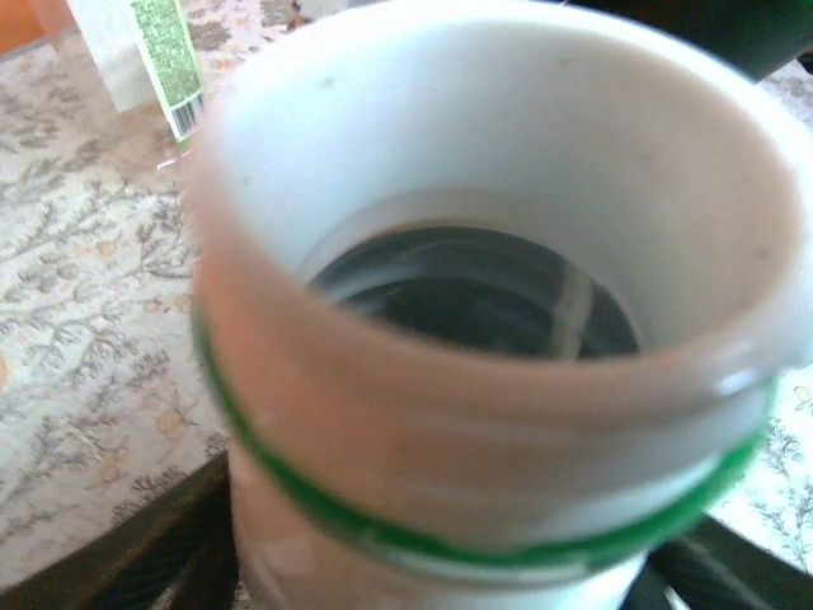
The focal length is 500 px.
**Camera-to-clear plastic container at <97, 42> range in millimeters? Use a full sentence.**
The distance from the camera to the clear plastic container at <97, 42> is 248 mm.

